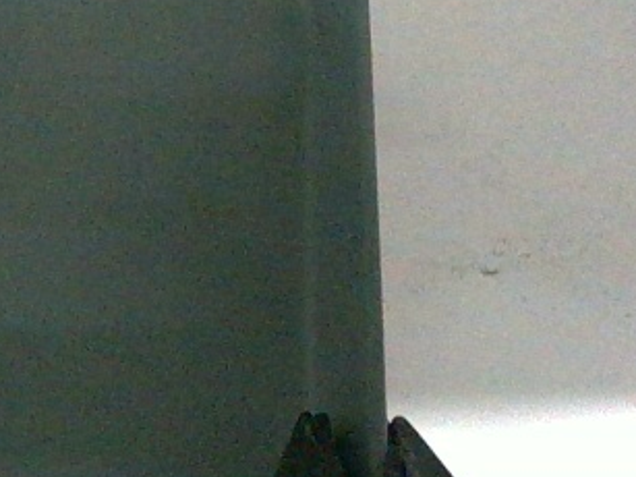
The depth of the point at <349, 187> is 13 centimetres.
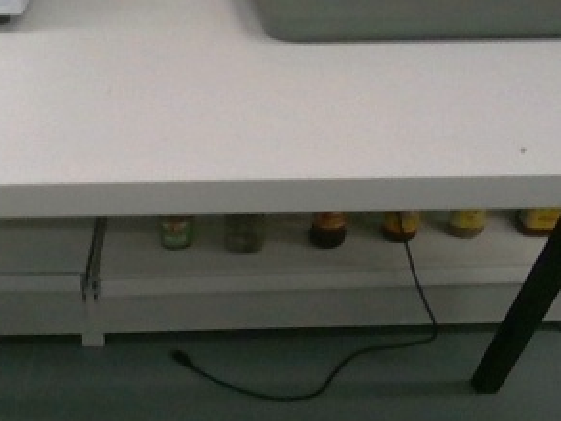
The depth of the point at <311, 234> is 145 centimetres.
